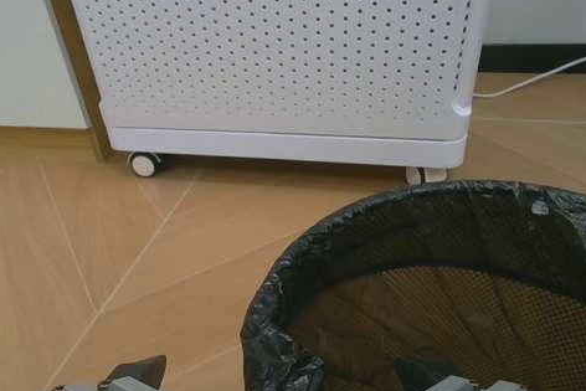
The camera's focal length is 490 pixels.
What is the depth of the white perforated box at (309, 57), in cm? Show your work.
Actual span ≈ 53.7 cm
Edge pixels: (91, 57), (477, 57)
Span in the image = 477 - 91 = 386 px
Distance = focal length × actual span / span in the image = 490 × 53.7 / 386 = 68.2 cm
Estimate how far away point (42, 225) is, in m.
0.77
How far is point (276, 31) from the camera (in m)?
0.62
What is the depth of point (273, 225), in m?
0.71
